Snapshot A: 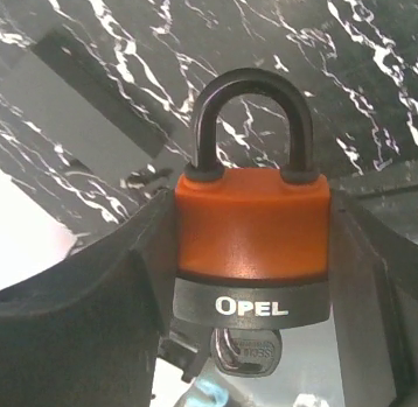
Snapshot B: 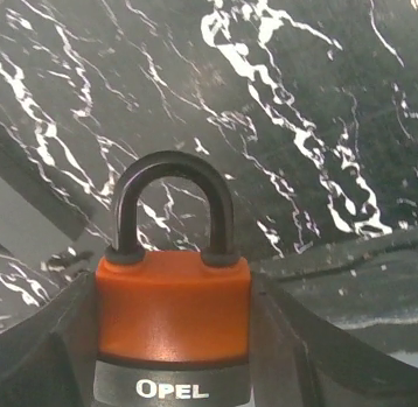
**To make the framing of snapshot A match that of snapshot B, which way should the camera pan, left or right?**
right

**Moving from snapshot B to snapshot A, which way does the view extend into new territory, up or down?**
down

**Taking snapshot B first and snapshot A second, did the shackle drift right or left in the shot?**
right

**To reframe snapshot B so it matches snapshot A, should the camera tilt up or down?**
down

